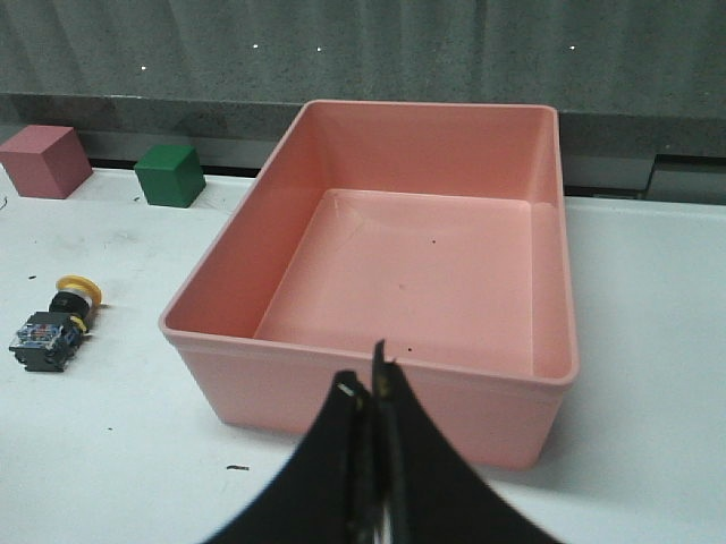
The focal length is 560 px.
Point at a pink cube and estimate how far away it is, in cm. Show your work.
Position in the image: (43, 159)
Opposite edges: (26, 127), (66, 196)
Apparent size = sqrt((66 - 26)^2 + (196 - 127)^2) = 80 px
Physical size: about 9.3 cm
Depth = focal length * physical size / apparent size = 560 * 9.3 / 80 = 65.1 cm
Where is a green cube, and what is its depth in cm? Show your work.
Position in the image: (170, 175)
Opposite edges: (169, 145), (169, 205)
Apparent size = 205 - 145 = 60 px
Physical size: about 6.6 cm
Depth = focal length * physical size / apparent size = 560 * 6.6 / 60 = 61.6 cm
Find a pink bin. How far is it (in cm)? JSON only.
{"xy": [402, 223], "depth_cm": 55.8}
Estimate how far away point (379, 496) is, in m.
0.100
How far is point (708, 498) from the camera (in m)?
0.334
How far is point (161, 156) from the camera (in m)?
0.603
